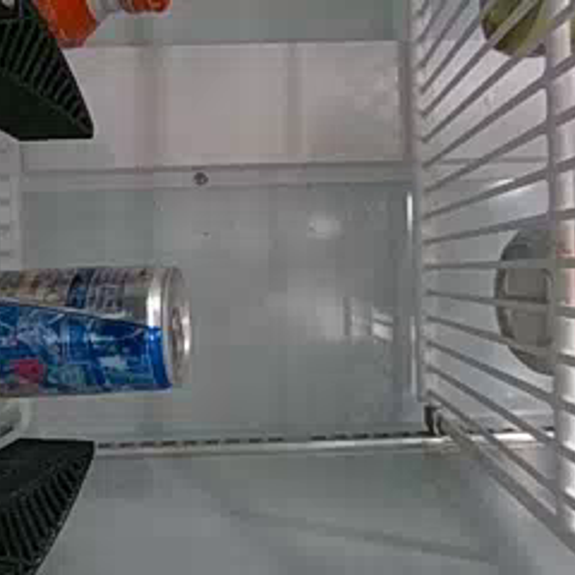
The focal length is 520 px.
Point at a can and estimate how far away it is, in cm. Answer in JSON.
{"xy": [39, 331], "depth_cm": 19.5}
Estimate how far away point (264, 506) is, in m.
0.255
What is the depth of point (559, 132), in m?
0.185
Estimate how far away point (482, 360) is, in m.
0.369
